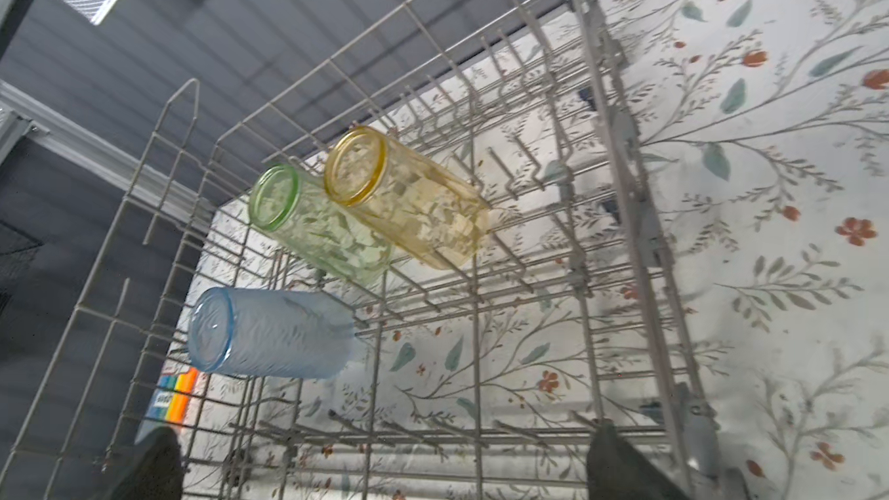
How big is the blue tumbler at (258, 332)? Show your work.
Real size ≈ 15.5 cm
Edges: (190, 328), (354, 338)
Size in the image = sqrt((354 - 190)^2 + (338 - 328)^2) = 164 px
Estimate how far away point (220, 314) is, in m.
0.370
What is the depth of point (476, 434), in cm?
35.6
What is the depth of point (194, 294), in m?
0.839
